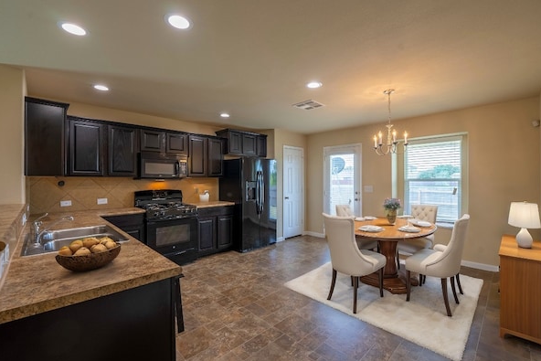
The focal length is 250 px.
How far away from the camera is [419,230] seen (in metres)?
2.97

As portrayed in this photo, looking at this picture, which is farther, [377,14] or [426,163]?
[426,163]

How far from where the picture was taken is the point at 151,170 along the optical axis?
4112mm

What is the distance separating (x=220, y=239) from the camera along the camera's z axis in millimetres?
4694

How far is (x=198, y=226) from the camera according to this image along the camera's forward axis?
4367 mm

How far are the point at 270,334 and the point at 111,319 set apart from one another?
1.51 meters

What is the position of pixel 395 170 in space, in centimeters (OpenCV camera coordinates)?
(238, -19, 475)

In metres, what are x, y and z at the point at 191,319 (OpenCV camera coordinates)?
(-0.79, 1.39, 2.52)

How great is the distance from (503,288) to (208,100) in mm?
3853

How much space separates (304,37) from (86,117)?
354cm

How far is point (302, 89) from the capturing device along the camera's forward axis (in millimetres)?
3071

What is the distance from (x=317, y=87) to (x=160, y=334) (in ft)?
9.18

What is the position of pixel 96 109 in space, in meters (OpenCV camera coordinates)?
(-2.66, -1.09, 3.89)

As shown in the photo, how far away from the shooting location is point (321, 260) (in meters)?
4.23

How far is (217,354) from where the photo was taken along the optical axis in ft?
6.66

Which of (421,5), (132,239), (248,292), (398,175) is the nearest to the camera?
(421,5)

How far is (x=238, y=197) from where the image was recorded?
192 inches

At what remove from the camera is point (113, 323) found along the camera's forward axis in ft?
3.89

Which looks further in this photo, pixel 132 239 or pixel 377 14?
pixel 132 239

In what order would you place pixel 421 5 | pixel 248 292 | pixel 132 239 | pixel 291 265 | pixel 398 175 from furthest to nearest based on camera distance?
1. pixel 398 175
2. pixel 291 265
3. pixel 248 292
4. pixel 132 239
5. pixel 421 5

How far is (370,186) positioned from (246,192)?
2.49 m

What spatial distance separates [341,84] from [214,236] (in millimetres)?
3293

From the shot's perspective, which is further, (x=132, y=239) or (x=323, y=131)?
(x=323, y=131)
